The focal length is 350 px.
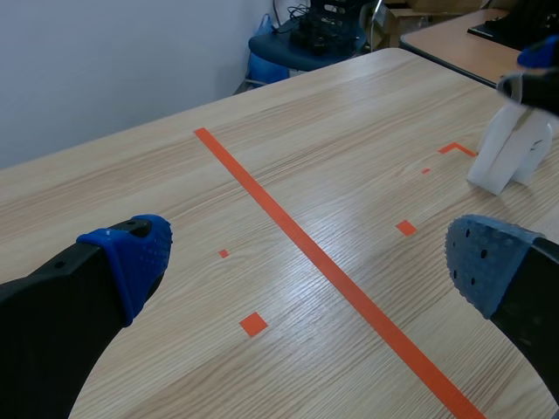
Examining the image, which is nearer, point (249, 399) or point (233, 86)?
point (249, 399)

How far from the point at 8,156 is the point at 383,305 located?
2.857 ft

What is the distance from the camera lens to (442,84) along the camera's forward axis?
0.671 m

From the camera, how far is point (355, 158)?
1.651 ft

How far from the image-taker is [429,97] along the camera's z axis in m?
0.634

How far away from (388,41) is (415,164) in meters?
2.012

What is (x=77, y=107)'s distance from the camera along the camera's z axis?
916 millimetres

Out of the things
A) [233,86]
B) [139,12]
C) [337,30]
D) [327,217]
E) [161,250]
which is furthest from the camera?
[233,86]

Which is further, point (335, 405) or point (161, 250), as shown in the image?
point (335, 405)

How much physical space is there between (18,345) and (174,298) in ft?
0.963

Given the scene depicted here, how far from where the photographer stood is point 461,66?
0.721 meters

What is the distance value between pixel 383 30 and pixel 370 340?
7.493 ft

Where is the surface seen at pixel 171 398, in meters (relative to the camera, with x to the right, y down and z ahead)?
(-0.091, 0.150, 0.281)

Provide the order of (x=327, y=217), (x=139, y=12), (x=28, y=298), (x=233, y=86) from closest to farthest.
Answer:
(x=28, y=298) < (x=327, y=217) < (x=139, y=12) < (x=233, y=86)

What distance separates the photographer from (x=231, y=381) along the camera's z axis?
29.1 centimetres

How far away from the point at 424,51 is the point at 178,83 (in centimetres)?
92.3

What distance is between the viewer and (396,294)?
0.352 meters

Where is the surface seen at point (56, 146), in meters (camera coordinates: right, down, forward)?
(-0.588, -0.184, 0.884)

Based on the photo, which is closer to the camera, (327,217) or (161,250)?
(161,250)

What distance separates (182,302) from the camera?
1.115 feet

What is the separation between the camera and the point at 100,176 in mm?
461

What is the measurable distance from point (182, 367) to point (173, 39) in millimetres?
1240

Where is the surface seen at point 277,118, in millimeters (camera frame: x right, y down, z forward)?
(-8, -163, 569)
